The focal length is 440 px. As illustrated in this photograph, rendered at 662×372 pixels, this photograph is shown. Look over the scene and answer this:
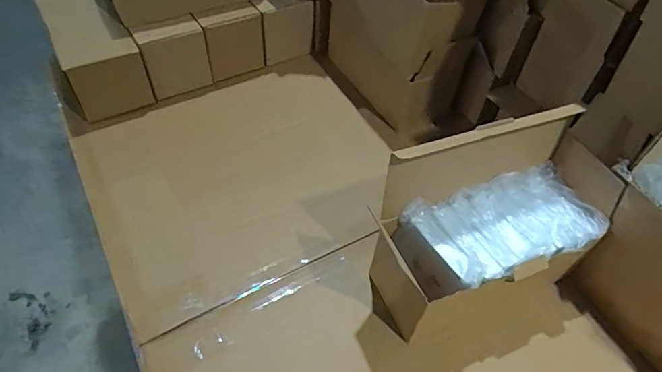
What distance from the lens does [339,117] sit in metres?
0.67

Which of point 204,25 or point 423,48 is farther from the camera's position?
point 204,25

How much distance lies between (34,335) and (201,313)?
0.98m

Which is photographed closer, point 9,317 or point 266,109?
point 266,109

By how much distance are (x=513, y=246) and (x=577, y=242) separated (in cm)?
6.0

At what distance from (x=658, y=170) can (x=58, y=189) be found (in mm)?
1554

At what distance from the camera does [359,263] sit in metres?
0.51

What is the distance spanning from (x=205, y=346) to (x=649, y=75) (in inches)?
20.45

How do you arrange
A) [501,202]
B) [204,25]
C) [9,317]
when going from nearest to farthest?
[501,202] < [204,25] < [9,317]

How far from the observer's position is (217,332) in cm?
45.4

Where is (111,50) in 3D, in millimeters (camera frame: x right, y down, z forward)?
(-298, -184, 601)

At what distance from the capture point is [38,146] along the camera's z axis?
151.6cm

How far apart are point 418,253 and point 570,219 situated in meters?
0.15

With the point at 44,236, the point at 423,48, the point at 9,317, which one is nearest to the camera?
the point at 423,48

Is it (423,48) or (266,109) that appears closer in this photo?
(423,48)

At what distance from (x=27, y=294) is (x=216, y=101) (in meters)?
0.93

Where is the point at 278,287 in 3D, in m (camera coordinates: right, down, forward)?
(-0.057, 0.111, 0.485)

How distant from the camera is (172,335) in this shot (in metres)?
0.44

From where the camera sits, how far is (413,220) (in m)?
0.43

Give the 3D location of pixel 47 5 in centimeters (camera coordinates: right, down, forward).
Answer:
(-42.9, -27.4, 67.0)

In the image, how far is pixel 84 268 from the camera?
125.4cm

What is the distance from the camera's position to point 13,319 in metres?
1.17

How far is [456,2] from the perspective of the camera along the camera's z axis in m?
0.50
